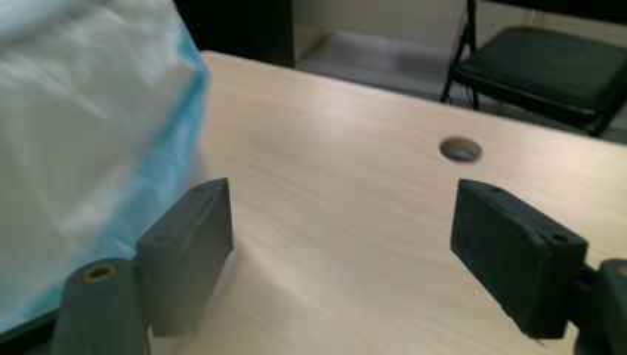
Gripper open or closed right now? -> The gripper is open, with a wide gap between its two jaws.
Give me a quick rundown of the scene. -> A light wood-look tabletop fills most of the view, with a round hole in it towards the right. White and light blue plastic-looking material is close to the camera on the left, and a dark folding chair stands behind the table. Two dark gripper jaws show at the lower left and lower right.
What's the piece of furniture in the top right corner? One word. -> Chair
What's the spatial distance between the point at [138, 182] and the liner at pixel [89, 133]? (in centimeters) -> ~3.1 cm
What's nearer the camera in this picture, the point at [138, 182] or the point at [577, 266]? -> The nearer one is the point at [577, 266].
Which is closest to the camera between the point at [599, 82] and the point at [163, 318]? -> The point at [163, 318].
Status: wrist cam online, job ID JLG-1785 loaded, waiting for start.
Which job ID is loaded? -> JLG-1785
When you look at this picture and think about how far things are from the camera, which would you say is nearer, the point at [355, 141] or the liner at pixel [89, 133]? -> It looks like the liner at pixel [89, 133] is nearer.
